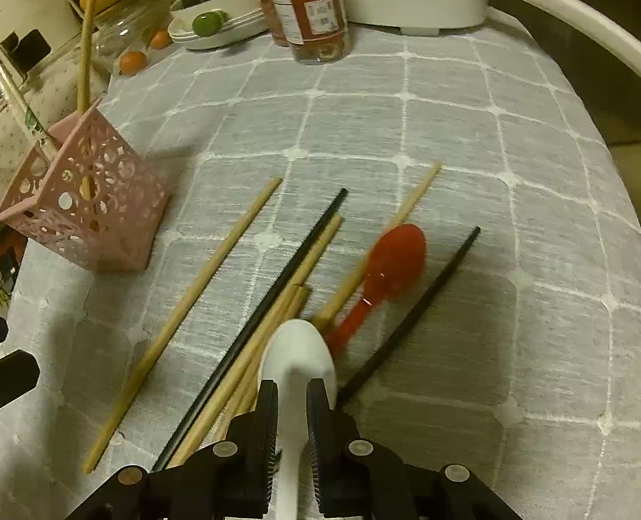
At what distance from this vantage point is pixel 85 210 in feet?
0.445

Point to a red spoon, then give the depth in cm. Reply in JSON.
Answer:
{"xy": [385, 271], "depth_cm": 15.4}

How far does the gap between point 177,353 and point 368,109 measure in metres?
0.211

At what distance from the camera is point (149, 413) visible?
0.476 ft

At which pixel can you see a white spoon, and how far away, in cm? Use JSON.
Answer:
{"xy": [299, 354], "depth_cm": 13.1}

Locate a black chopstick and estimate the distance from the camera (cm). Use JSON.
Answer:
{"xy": [413, 312], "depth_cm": 14.7}

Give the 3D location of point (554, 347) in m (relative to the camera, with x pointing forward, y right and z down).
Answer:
(0.125, 0.124, 0.039)

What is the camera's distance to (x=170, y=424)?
0.141 metres

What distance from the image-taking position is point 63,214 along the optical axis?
0.119 metres

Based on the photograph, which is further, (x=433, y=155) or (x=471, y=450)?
(x=433, y=155)

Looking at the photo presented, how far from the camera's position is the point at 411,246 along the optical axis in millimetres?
157

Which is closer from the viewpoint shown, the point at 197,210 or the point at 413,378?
the point at 413,378

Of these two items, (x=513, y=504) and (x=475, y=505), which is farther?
(x=513, y=504)

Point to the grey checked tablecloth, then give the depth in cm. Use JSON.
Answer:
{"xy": [469, 120], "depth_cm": 19.6}

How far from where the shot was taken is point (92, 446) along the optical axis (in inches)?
5.45

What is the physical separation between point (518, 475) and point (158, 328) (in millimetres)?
217

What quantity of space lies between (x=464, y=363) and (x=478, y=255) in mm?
58

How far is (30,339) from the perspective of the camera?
18.8 cm

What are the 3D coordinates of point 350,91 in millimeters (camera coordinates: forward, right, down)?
(226, 26, -137)

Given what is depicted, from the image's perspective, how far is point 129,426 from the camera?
0.468 ft

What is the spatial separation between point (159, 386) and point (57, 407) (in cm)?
11.4
